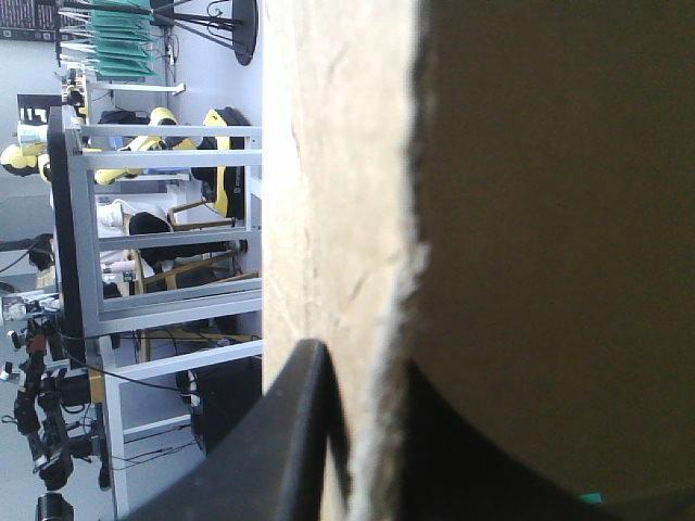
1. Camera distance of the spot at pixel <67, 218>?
1366 millimeters
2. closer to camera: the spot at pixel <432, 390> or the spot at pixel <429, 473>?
The spot at pixel <429, 473>
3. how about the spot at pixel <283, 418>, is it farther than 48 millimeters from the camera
Yes
